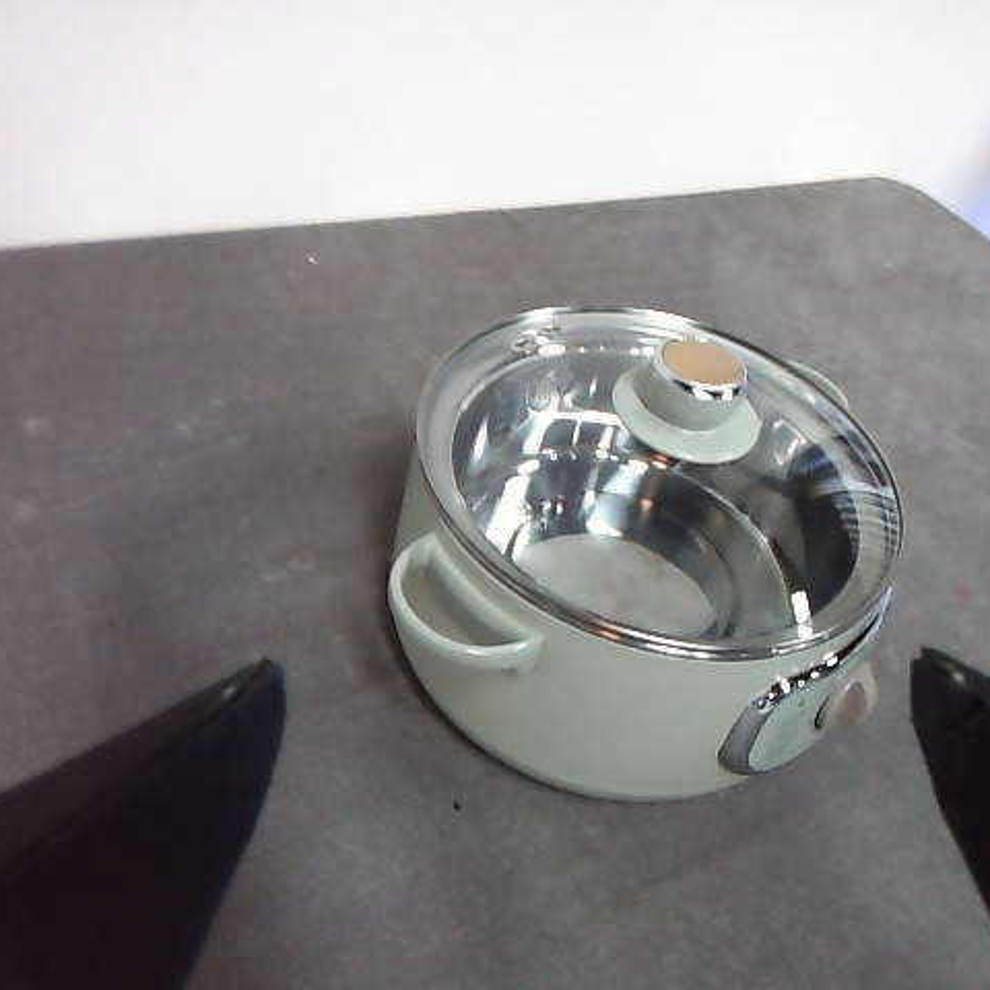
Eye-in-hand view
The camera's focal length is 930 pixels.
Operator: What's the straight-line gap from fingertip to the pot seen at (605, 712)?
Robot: I'd put it at 27.1 centimeters.
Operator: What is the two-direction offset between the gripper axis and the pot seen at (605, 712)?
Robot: The gripper should go 0.3 centimeters to the right and 15.2 centimeters down.
